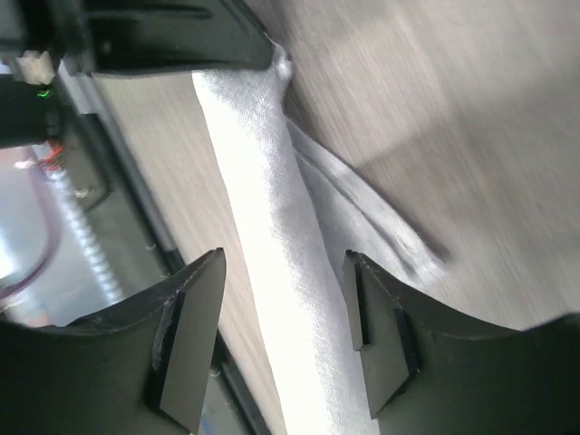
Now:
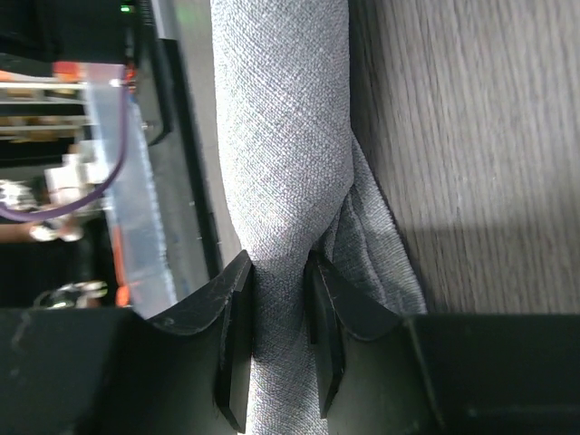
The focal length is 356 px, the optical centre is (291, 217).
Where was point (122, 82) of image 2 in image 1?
[33, 162]
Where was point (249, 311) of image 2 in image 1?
on the gripper
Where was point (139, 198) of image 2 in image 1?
[73, 270]
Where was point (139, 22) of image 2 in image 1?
[58, 103]
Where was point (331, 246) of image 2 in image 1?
moved
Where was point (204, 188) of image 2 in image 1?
[158, 232]
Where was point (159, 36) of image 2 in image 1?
[80, 112]
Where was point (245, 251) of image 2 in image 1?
moved
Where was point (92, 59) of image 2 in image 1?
[17, 143]
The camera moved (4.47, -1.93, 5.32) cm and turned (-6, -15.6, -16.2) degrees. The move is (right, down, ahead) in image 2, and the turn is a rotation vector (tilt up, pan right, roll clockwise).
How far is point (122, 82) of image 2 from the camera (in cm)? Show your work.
Same point in image 1: (33, 162)
Lens distortion: small
Corrected for the turn = (33, 162) rotated by (6, 15.6, 16.2) degrees = (180, 83)
Shift in x = 180 - 122 = 58 px
Pixels from centre = 180 - 291 = -111 px
Depth = (focal length × move right - pixels from centre × move ahead) / shift = (356 × 4.47 - (-111) × 5.32) / 58 = (1591.32 - (-590.52)) / 58 = 2181.84 / 58 = 37.6 cm
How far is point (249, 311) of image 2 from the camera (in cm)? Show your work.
Same point in image 1: it moves with the camera, so can't triangulate
Estimated depth ≈ 11.2 cm
